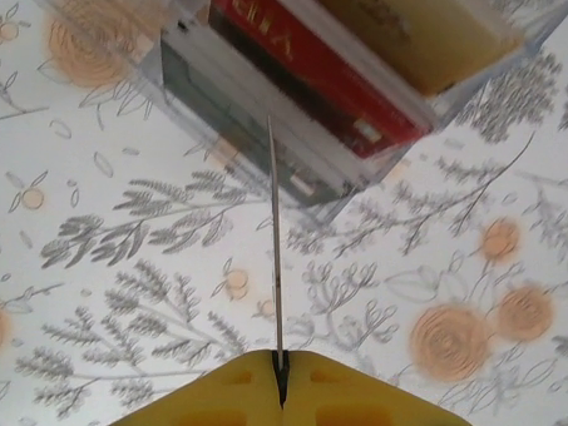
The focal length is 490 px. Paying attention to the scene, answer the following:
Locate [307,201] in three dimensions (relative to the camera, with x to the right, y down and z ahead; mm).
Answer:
(10, -5, 216)

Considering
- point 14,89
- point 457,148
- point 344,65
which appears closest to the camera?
point 344,65

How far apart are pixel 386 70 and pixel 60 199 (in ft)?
0.506

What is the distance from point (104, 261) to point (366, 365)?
0.434 feet

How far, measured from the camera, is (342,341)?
0.236m

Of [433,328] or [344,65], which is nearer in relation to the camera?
[344,65]

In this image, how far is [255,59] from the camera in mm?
187

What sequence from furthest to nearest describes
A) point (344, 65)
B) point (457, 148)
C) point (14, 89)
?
point (457, 148) > point (14, 89) > point (344, 65)

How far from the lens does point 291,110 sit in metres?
0.170

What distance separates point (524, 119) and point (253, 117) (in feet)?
0.470

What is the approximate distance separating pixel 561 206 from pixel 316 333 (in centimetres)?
13.6

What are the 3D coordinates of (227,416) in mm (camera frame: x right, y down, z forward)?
(-8, 30, 72)

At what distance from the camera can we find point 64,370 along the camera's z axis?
0.735 feet

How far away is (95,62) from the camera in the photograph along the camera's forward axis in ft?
0.712

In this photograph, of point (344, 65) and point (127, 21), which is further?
point (127, 21)

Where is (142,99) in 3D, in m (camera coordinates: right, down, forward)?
(-0.065, -0.052, 0.220)

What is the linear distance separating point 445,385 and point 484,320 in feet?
0.121

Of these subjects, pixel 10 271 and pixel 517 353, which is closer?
pixel 10 271

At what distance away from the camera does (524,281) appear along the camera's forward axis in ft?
0.799

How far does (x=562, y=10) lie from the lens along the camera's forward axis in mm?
238

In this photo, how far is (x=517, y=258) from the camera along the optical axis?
242mm

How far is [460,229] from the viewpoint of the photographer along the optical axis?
0.783 ft

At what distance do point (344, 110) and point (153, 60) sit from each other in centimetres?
9.8
